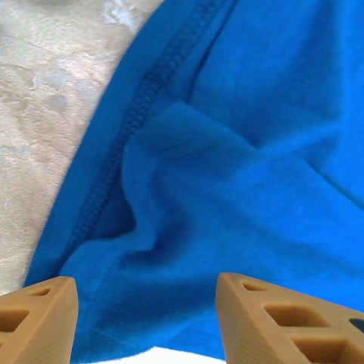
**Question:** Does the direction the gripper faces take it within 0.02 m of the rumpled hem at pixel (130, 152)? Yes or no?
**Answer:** no

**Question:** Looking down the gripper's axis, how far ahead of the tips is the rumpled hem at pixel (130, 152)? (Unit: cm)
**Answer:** around 3.1 cm

